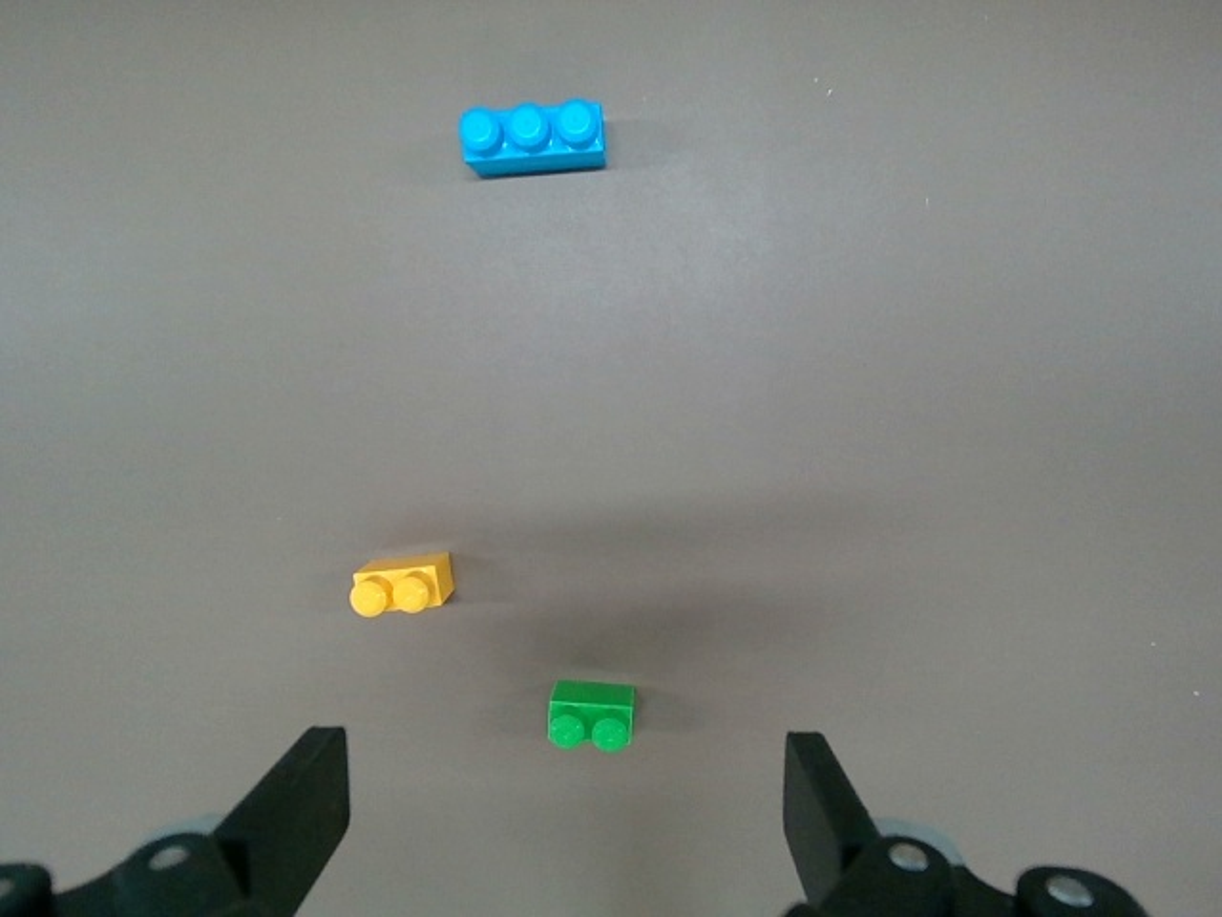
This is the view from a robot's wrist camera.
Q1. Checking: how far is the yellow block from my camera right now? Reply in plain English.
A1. The distance from the camera to the yellow block is 0.531 m.

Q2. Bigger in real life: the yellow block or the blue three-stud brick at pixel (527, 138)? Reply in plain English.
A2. Regardless of how they appear in the image, the bigger of the yellow block and the blue three-stud brick at pixel (527, 138) is the blue three-stud brick.

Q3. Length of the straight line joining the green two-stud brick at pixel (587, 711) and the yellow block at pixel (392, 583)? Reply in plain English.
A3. The green two-stud brick at pixel (587, 711) and the yellow block at pixel (392, 583) sit about 0.170 m from each other.

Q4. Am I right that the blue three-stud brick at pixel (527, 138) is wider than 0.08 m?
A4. no

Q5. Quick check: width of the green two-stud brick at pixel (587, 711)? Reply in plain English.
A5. The green two-stud brick at pixel (587, 711) is approximately 0.043 m in width.

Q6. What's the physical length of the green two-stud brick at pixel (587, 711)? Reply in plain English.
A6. Lengthwise, the green two-stud brick at pixel (587, 711) comes in at around 0.062 m.

